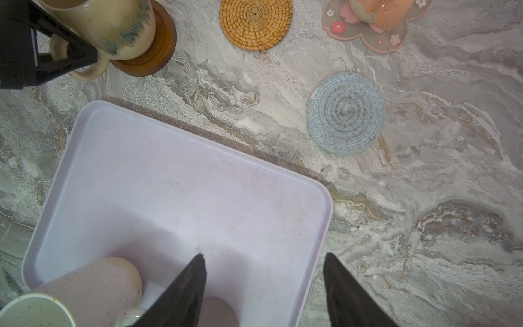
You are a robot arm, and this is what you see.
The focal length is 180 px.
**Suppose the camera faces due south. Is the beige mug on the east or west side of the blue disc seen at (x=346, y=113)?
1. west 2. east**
2. east

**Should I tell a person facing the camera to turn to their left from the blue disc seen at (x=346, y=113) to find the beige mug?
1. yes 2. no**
2. no

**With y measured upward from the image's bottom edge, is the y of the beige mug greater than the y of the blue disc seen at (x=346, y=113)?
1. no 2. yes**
2. yes

